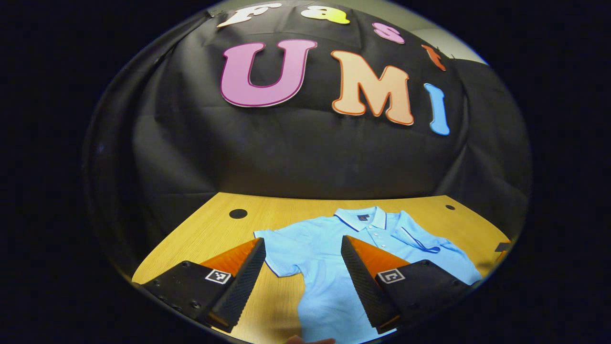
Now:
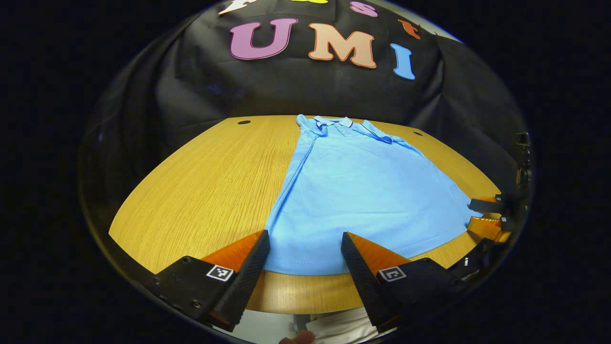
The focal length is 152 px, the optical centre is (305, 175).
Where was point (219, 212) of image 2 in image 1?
out of view
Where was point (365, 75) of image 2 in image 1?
[399, 136]
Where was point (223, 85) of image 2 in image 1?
[210, 145]
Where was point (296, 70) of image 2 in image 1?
[312, 132]
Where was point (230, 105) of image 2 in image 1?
[220, 174]
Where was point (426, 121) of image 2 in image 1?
[451, 182]
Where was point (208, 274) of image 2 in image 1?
on the gripper
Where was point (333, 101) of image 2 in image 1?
[360, 178]
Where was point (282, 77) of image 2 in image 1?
[292, 141]
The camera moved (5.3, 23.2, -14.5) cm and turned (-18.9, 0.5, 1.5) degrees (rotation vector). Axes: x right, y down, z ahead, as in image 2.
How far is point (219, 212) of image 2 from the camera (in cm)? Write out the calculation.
Match in image 1: out of view, so can't triangulate
Depth ≈ 17.4 cm
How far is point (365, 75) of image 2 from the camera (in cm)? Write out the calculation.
Match in image 1: (399, 136)
Lens distortion: too large to triangulate
Depth ≈ 53.0 cm
